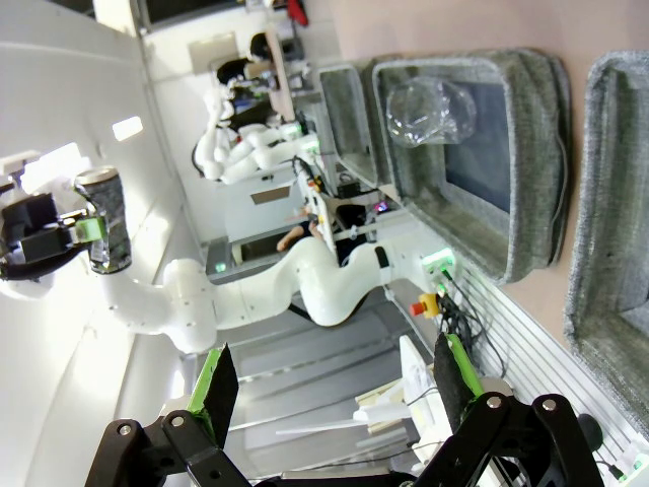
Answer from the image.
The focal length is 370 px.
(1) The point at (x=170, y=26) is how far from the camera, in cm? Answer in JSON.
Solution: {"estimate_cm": 482.4}
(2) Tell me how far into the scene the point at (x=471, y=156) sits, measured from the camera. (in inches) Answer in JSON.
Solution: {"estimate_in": 18.0}
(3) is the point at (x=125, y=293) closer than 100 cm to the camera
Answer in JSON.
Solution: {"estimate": true}
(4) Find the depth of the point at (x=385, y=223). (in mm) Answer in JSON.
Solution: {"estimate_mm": 2664}
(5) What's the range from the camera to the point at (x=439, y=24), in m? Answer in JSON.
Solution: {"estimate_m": 0.413}
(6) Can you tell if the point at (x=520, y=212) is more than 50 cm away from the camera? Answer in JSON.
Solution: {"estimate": false}
